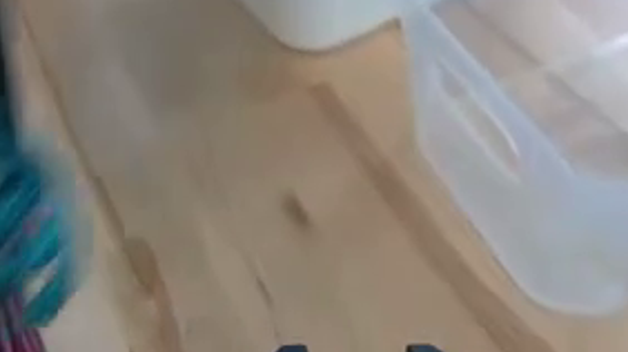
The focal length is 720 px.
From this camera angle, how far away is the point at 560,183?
0.714ft

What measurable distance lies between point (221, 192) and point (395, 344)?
0.10m

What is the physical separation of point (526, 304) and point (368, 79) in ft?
0.46

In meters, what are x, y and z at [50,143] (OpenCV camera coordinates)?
(-0.123, -0.014, 0.340)

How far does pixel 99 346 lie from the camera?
10.48 inches

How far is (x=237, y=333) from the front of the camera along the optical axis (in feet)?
0.88

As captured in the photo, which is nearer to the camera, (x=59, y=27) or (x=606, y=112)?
(x=606, y=112)

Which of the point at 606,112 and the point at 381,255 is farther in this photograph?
the point at 606,112

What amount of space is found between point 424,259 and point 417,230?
0.58 inches

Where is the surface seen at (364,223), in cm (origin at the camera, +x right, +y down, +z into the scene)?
(2.0, 2.0, 29.7)

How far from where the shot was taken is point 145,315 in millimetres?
274

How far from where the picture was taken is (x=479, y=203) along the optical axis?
0.28 m

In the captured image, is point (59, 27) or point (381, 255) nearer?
point (381, 255)

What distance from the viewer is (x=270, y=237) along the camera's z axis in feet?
0.97

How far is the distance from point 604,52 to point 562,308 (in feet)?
0.49

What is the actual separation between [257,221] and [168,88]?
9.8 cm

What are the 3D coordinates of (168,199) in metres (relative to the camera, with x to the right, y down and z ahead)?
(-0.063, 0.011, 0.313)

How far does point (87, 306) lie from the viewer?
10.95 inches

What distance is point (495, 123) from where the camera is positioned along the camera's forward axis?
0.778 ft

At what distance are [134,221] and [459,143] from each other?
13.7 cm

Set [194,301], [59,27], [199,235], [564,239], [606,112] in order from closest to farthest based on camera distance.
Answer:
1. [564,239]
2. [194,301]
3. [199,235]
4. [606,112]
5. [59,27]

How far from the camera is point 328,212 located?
0.992 ft

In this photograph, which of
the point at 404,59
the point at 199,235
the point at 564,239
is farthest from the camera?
the point at 404,59
